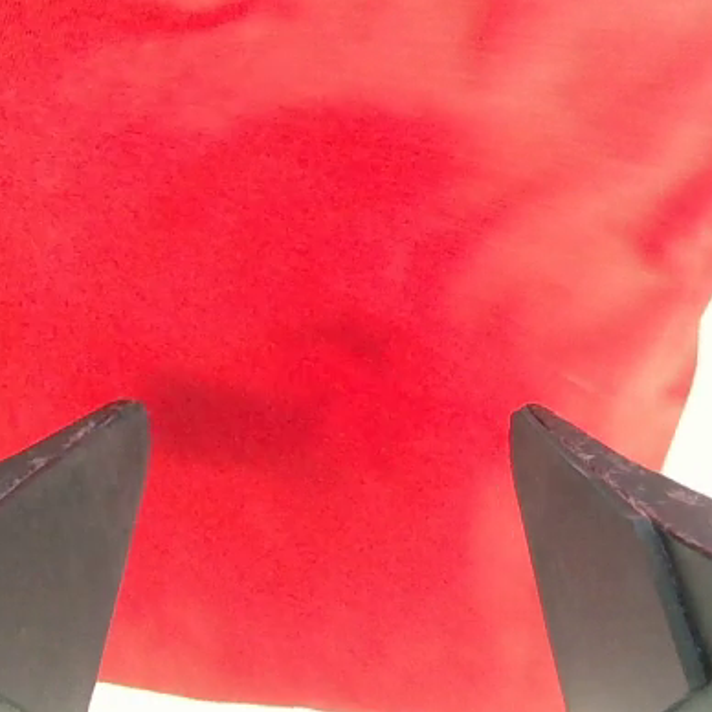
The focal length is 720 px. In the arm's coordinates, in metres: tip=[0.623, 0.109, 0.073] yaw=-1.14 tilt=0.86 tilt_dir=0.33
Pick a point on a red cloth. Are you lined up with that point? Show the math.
Red cloth: pixel (342, 175)
Where the gripper would land, going straight down: (320, 394)
Gap right in the image ≈ 0.005 m
Gap up in the image ≈ 0.053 m
Image right, in the arm's axes = (cos(yaw), sin(yaw)) = (cos(-1.14), sin(-1.14)) = (0.418, -0.909)
Image up, in the arm's axes = (-sin(yaw), cos(yaw)) = (0.909, 0.418)
Move = gap right * image right + gap up * image up = 0.005 * (0.418, -0.909) + 0.053 * (0.909, 0.418) = (0.050, 0.018) m
Target = tip + move = (0.623, 0.109) + (0.050, 0.018) = (0.673, 0.127) m
Distance to move = sqrt(0.050^2 + 0.018^2) = 0.053 m
Lined up (within 0.02 m)? 0.053 >= 0.02, so no
